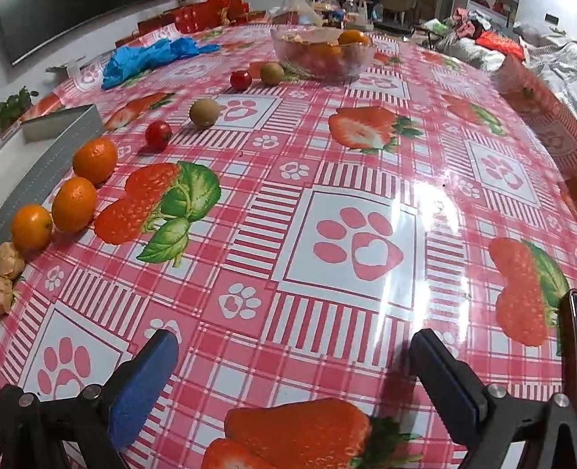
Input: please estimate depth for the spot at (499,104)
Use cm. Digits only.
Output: 29.3
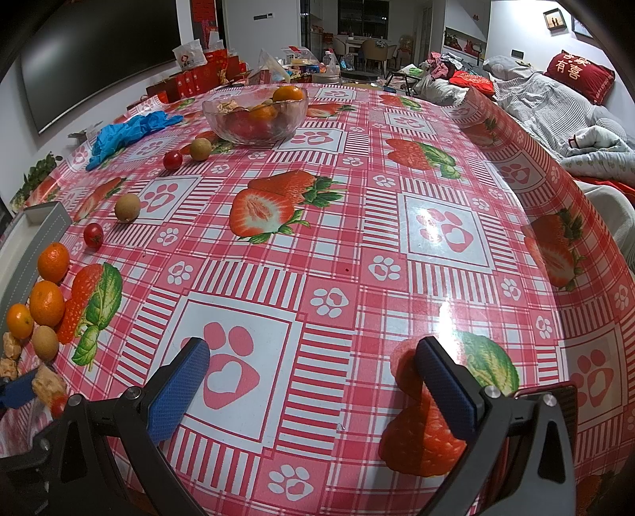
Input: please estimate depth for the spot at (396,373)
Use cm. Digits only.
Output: 10.4
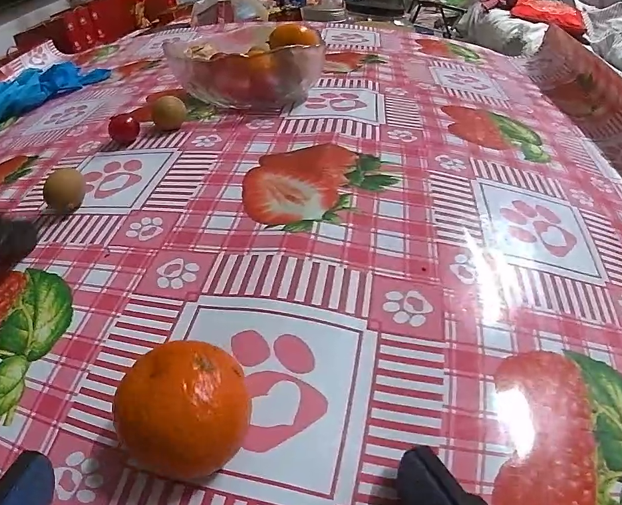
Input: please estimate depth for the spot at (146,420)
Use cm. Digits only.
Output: 8.7
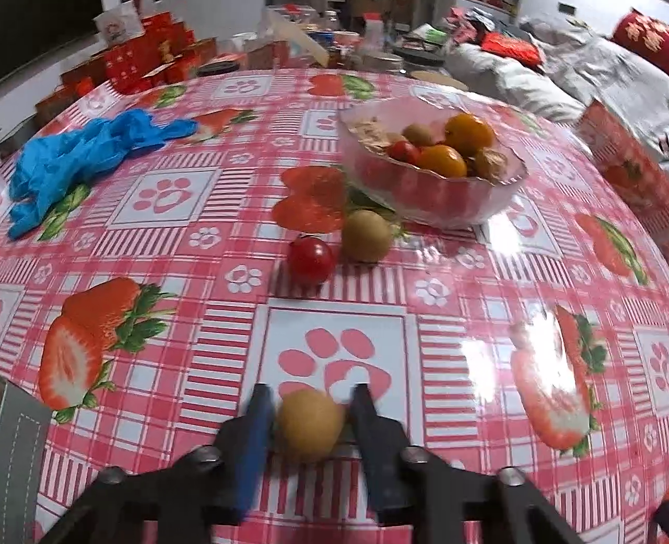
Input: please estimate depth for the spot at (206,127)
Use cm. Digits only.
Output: 28.1
